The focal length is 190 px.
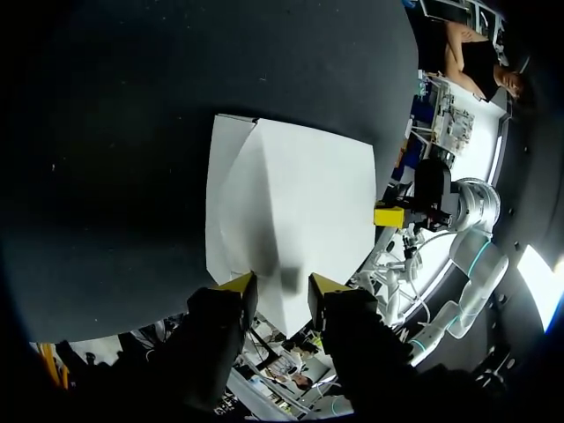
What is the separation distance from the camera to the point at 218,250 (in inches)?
5.48

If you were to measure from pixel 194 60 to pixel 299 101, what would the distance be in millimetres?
101

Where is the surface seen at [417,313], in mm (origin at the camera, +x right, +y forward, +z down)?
(3687, 3509, 2930)

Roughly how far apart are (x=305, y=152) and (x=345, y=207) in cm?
7.5

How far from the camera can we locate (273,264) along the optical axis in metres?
0.12

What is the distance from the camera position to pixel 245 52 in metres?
0.09

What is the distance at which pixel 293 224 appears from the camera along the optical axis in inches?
4.46

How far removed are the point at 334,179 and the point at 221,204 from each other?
0.290 ft

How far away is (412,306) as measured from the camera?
12.119 ft

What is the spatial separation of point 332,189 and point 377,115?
0.25 metres

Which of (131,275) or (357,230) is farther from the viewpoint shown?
(357,230)

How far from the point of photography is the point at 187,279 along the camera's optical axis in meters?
0.15

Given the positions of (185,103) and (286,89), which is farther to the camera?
(286,89)

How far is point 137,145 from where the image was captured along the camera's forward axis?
3.15 inches

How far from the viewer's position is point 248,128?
93 mm

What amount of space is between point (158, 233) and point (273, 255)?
8.7cm

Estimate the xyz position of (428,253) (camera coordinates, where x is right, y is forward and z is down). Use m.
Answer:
(3.558, 3.439, 1.134)

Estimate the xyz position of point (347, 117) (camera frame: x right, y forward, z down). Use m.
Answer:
(0.086, 0.218, -0.119)

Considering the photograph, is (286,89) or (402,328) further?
(402,328)

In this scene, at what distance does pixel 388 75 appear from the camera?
0.25m

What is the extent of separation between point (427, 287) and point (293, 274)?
5344mm

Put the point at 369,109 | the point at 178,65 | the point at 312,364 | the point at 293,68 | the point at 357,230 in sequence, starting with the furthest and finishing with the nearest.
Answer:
the point at 312,364 > the point at 369,109 > the point at 357,230 > the point at 293,68 > the point at 178,65

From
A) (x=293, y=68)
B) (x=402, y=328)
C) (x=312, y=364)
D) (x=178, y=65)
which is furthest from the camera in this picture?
(x=312, y=364)
